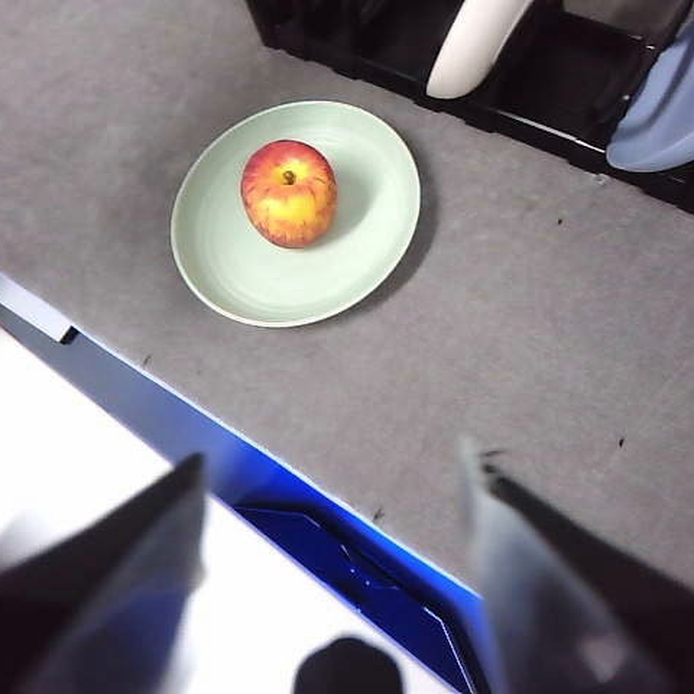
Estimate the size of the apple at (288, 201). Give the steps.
Real span: about 7.5 cm
Edges: (288, 140), (288, 246)
Span in pixels = 246 - 140 = 106 px
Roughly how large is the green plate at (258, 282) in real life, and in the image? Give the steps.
Real span: about 19.8 cm
Edges: (184, 278), (407, 150)
Span in pixels = sqrt((407 - 184)^2 + (278 - 150)^2) = 257 px
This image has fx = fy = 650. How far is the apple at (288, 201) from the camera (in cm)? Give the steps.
Depth = focal length * real span / span in pixels = 650 * 7.5 / 106 = 46.0 cm
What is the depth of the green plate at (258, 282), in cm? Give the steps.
Depth = focal length * real span / span in pixels = 650 * 19.8 / 257 = 50.1 cm
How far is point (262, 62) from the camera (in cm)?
59.0
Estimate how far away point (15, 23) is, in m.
0.680
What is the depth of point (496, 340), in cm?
45.6
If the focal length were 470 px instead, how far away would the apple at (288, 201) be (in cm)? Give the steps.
Depth = focal length * real span / span in pixels = 470 * 7.5 / 106 = 33.3 cm
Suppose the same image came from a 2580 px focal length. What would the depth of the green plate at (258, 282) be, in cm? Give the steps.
Depth = focal length * real span / span in pixels = 2580 * 19.8 / 257 = 198.8 cm
